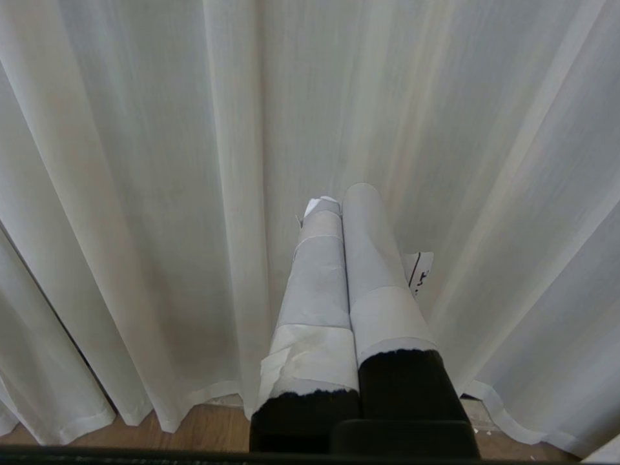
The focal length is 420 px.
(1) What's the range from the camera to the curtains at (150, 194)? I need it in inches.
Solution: 22 in
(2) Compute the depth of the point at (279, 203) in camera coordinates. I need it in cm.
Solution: 59 cm
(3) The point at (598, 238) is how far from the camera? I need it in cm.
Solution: 61 cm
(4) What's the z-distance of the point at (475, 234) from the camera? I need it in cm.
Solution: 59 cm
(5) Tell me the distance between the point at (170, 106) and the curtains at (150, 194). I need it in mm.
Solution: 137 mm
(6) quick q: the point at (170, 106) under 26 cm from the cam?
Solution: No
